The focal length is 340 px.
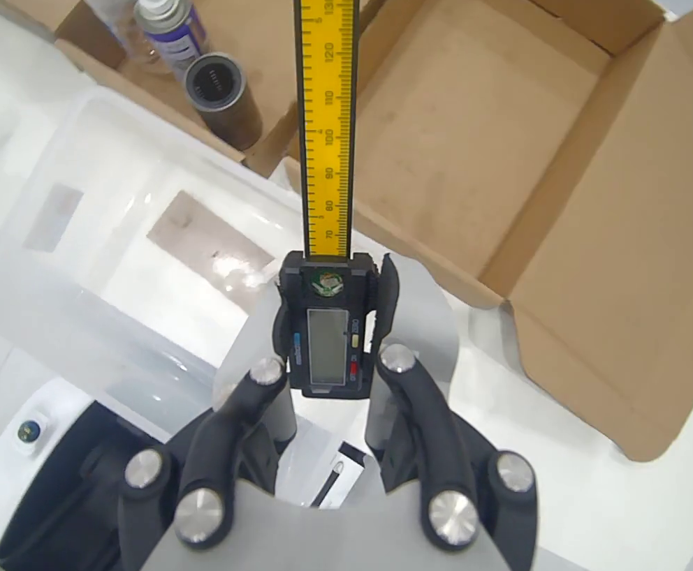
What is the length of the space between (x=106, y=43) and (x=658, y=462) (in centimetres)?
70.0

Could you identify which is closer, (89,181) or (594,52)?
(89,181)

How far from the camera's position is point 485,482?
6.8 cm

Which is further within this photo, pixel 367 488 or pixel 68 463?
pixel 68 463

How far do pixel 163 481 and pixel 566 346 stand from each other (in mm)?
318

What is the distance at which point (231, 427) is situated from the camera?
0.236 feet

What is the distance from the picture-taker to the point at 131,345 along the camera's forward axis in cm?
31.6

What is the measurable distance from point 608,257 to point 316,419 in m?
0.298

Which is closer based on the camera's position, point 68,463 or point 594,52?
point 594,52

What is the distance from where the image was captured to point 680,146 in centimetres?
30.1

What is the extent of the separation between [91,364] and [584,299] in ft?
1.340

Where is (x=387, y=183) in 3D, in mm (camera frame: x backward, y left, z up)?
(-332, -41, 99)

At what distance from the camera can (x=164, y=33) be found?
0.241 meters

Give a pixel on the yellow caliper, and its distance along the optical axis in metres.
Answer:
(328,111), 0.096 metres

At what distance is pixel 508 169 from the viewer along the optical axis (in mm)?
337

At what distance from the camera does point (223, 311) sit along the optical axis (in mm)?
321

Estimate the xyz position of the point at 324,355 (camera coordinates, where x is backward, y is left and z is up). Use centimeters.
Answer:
(-12.8, 0.8, -2.7)

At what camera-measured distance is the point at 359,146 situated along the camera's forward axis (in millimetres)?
333
